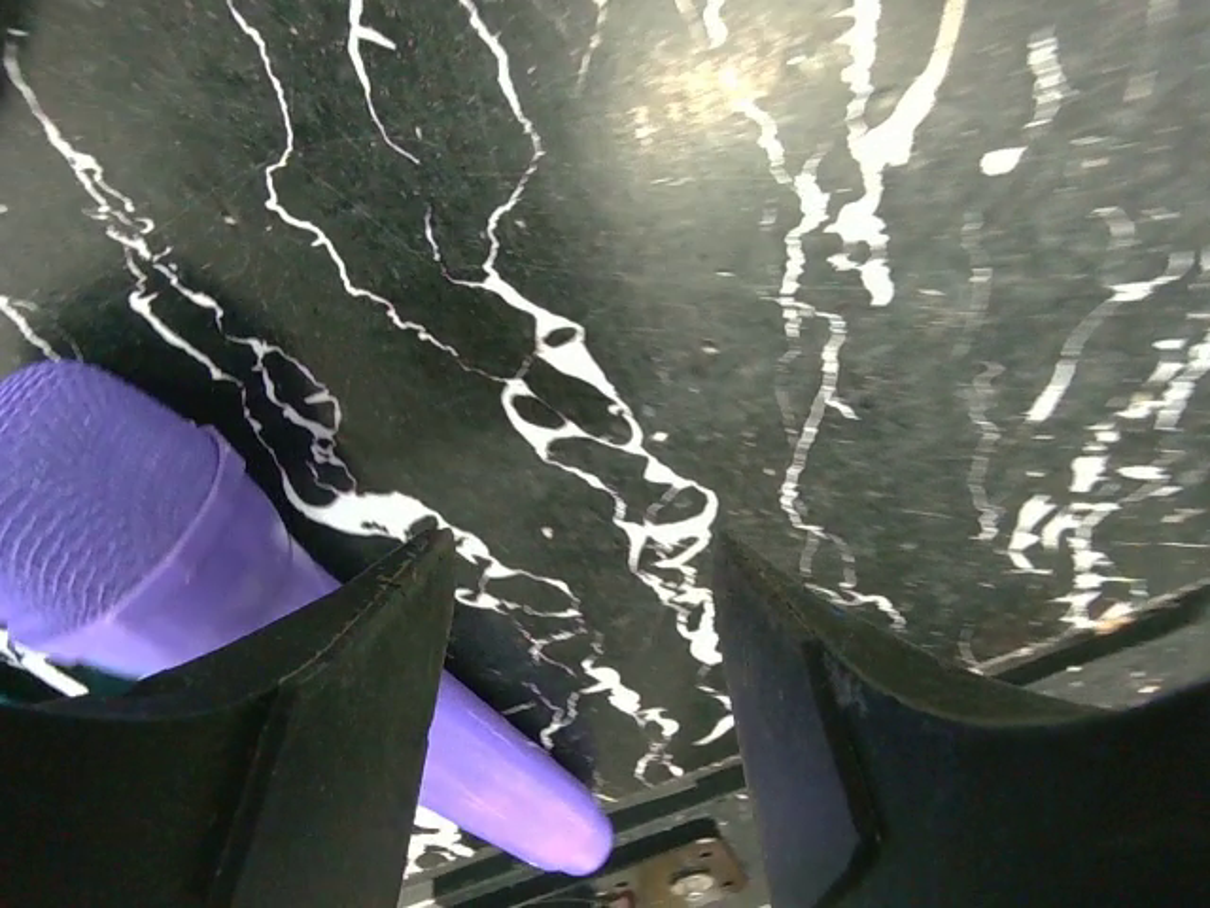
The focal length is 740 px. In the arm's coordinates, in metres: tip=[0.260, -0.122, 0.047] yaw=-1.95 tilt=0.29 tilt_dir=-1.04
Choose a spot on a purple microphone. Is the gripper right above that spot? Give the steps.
Purple microphone: pixel (148, 557)
Spot straight below the gripper: (556, 449)
Error right in the picture ~ -0.074 m
Error up in the picture ~ 0.018 m (as if seen from straight overhead; perspective puts the point's pixel below the landing spot)
Picture right, in the arm's axes = (cos(yaw), sin(yaw)) = (cos(-1.95), sin(-1.95)) = (-0.370, -0.929)
Picture up, in the arm's axes = (-sin(yaw), cos(yaw)) = (0.929, -0.370)
Move = error right * picture right + error up * picture up = -0.074 * (-0.370, -0.929) + 0.018 * (0.929, -0.370) = (0.044, 0.062) m
Target = tip + move = (0.260, -0.122) + (0.044, 0.062) = (0.304, -0.060) m
Distance to move = sqrt(0.044**2 + 0.062**2) = 0.076 m
Lined up (within 0.02 m)? 0.076 >= 0.02, so no
